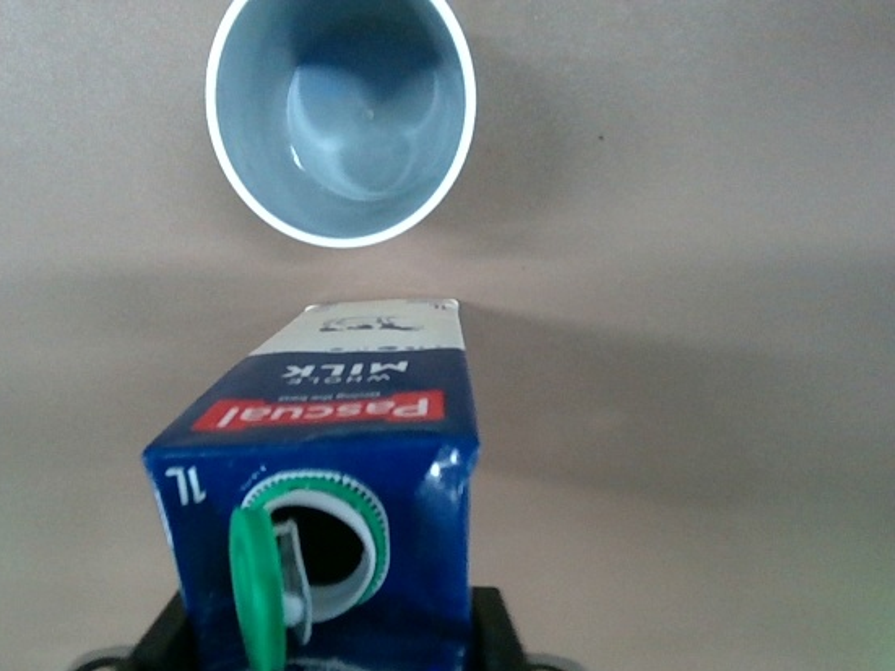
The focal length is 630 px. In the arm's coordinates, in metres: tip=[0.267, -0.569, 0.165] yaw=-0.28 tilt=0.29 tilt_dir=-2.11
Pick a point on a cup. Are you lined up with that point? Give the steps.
Cup: pixel (341, 121)
Going straight down, the gripper lands at: (340, 634)
Offset right in the picture ≈ -0.017 m
Offset up in the picture ≈ 0.131 m
Picture right, in the arm's axes = (cos(yaw), sin(yaw)) = (cos(-0.28), sin(-0.28)) = (0.961, -0.276)
Picture up, in the arm's axes = (-sin(yaw), cos(yaw)) = (0.276, 0.961)
Move = offset right · picture right + offset up · picture up = -0.017 · (0.961, -0.276) + 0.131 · (0.276, 0.961) = (0.020, 0.131) m
Goal = tip + move = (0.267, -0.569) + (0.020, 0.131) = (0.287, -0.438) m
Length of the move = √(0.020² + 0.131²) = 0.133 m
Lined up (within 0.02 m)? 0.133 ≥ 0.02, so no
